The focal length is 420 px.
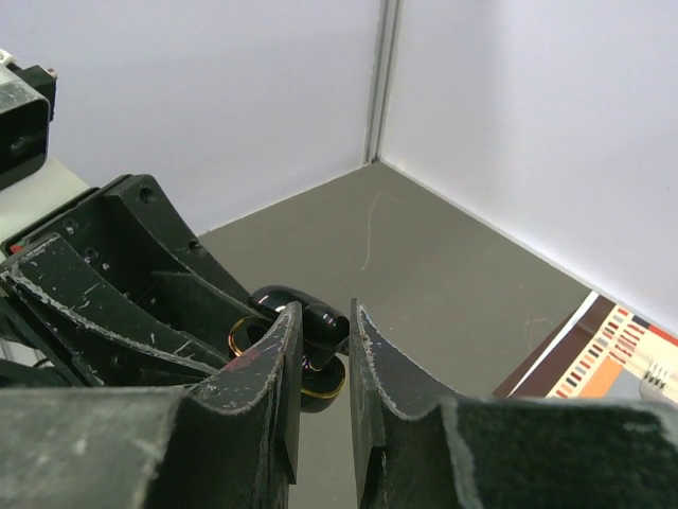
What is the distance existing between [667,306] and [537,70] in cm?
42.0

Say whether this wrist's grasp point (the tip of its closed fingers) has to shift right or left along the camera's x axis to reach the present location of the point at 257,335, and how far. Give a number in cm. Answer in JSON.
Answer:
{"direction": "left", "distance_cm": 3.2}

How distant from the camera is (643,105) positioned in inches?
22.08

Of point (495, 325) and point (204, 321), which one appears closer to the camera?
point (204, 321)

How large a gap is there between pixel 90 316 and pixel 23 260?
29 mm

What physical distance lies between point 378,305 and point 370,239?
0.518 ft

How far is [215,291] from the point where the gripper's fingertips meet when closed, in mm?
68

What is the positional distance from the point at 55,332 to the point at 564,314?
0.671 m

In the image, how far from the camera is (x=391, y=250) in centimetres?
72.6

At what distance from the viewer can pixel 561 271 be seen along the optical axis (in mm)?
717

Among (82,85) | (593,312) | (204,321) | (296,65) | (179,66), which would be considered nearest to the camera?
(204,321)

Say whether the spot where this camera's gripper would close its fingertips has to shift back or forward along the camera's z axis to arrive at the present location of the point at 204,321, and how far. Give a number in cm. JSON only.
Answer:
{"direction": "forward", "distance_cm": 5.8}

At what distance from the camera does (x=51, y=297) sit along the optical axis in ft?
0.487

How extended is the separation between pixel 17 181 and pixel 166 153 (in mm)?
523

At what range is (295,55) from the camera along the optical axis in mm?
710

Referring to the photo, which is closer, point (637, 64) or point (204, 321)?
point (204, 321)

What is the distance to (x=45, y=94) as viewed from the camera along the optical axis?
6.33 inches

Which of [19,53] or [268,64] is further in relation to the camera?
[268,64]

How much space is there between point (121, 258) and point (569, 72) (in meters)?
0.672

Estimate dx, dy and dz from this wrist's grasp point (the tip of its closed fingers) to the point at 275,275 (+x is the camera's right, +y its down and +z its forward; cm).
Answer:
(-9.6, 0.7, 51.4)

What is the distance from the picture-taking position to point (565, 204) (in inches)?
27.38

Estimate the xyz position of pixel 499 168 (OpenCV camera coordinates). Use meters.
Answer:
(0.296, -0.165, 0.762)

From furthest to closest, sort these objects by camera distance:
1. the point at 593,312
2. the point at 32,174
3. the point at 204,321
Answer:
the point at 593,312 > the point at 204,321 > the point at 32,174

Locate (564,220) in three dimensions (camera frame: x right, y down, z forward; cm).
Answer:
(38.7, -6.5, 70.8)

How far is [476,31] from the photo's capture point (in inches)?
27.20

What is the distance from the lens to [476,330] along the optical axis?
608 mm

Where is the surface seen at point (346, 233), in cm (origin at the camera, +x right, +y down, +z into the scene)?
(1.5, -4.4, 75.2)
